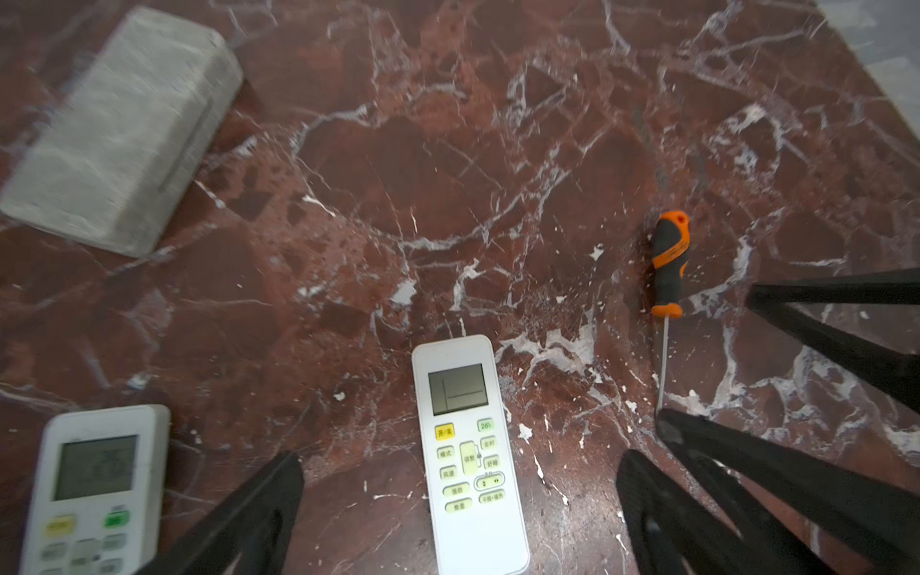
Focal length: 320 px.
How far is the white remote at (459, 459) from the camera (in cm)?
20.0
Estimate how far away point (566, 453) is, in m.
0.222
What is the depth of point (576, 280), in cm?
25.5
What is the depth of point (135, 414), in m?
0.185
